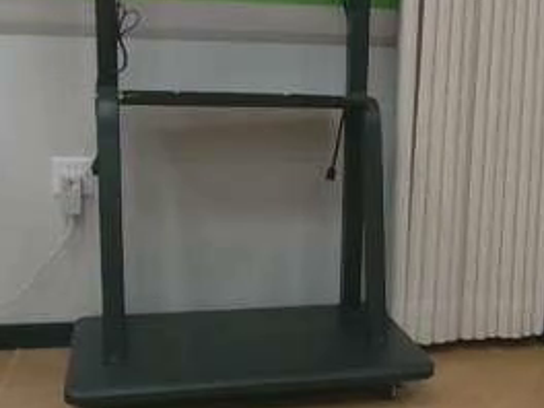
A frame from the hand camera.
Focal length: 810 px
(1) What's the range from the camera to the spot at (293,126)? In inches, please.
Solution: 74.0 in
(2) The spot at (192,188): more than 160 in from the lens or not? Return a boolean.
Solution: False
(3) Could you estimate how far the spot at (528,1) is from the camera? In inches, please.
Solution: 68.7 in
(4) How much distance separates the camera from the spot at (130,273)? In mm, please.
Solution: 1897 mm
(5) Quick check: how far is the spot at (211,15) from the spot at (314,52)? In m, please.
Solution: 0.241 m
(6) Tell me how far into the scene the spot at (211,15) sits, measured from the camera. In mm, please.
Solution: 1806 mm
